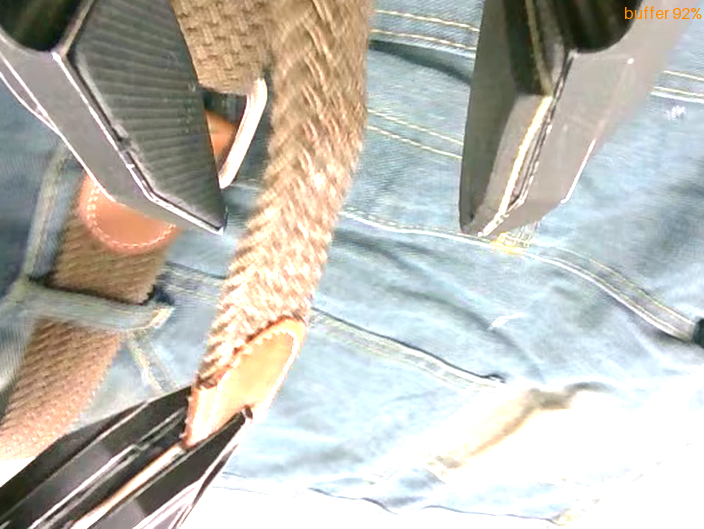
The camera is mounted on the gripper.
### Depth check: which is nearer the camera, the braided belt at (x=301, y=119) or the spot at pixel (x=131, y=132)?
The spot at pixel (x=131, y=132)

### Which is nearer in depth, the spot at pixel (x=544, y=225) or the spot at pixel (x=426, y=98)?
The spot at pixel (x=426, y=98)

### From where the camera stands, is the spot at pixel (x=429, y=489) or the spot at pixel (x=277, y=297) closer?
The spot at pixel (x=277, y=297)

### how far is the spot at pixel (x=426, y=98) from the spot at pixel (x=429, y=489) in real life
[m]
0.305 m

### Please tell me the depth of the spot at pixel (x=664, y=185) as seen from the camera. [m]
0.227 m

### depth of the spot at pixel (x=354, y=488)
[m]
0.378 m

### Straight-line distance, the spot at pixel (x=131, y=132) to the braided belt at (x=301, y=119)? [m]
0.036 m

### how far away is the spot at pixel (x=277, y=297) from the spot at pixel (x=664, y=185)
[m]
0.192 m

